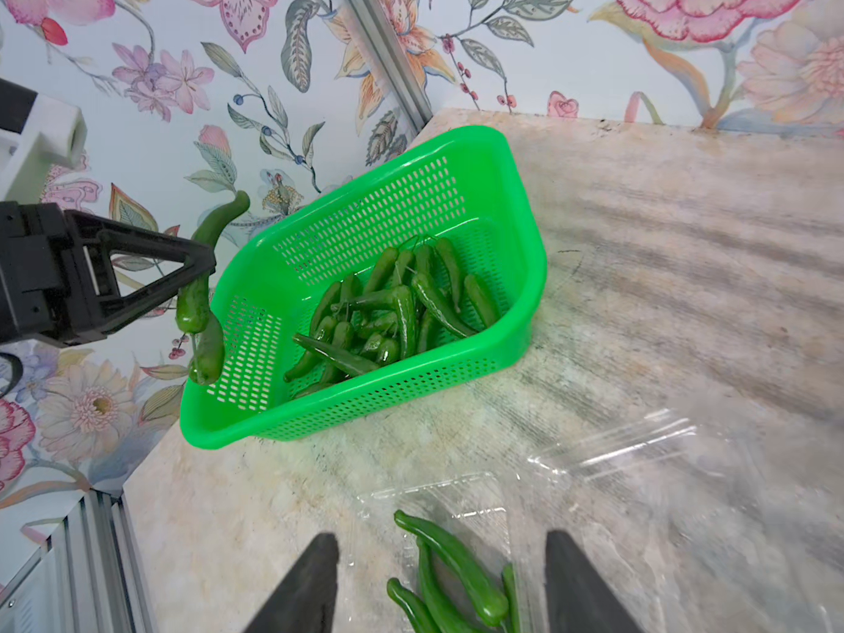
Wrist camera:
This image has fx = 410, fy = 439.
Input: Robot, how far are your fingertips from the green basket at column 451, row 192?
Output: Roughly 16.9 in.
